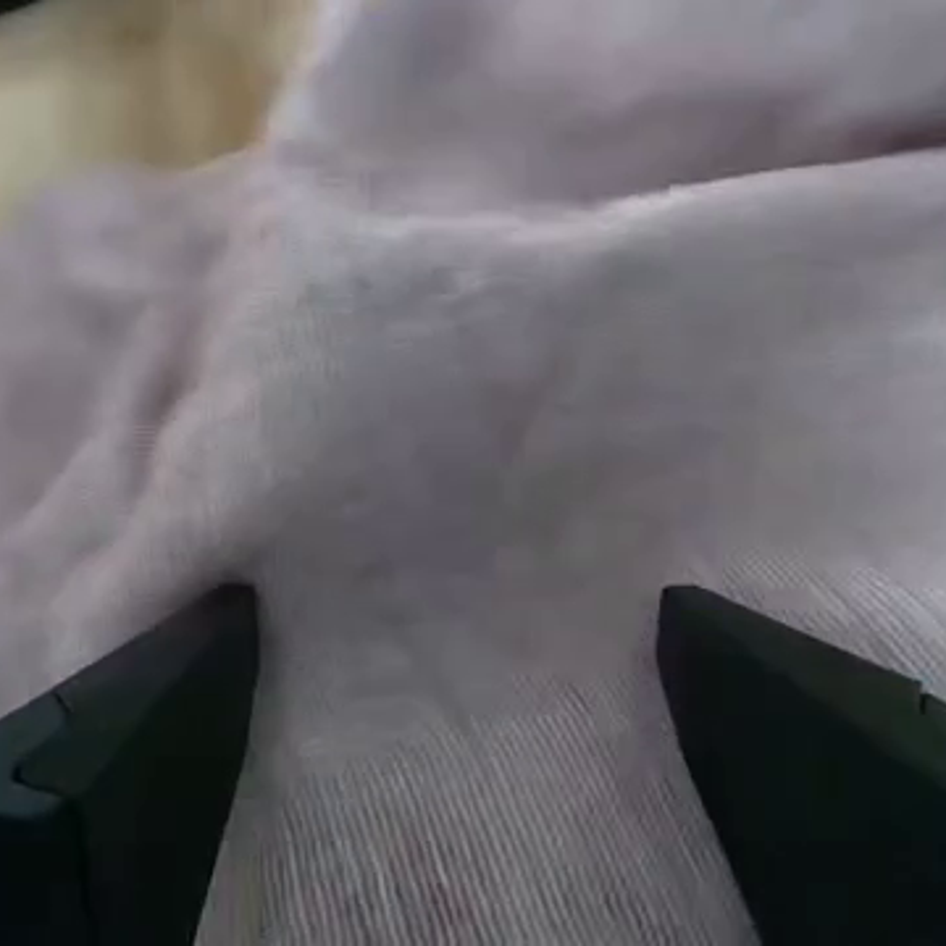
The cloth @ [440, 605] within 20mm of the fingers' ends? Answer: yes
